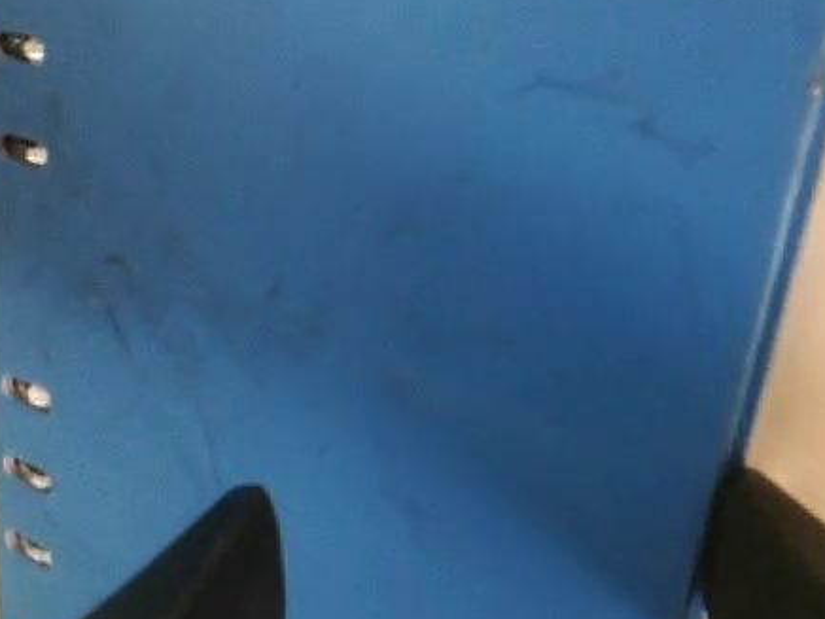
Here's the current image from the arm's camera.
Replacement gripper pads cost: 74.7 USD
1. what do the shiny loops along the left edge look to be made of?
Silver-coloured metal
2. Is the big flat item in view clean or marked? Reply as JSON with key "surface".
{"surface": "marked"}
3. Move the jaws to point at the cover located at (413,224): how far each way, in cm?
left by 1.1, up by 4.0
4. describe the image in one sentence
A close-up of a scuffed blue cover with metal spiral binding on the left, a pale surface at the right edge and dark gripper tips at the bottom.
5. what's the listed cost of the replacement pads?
74.7 USD
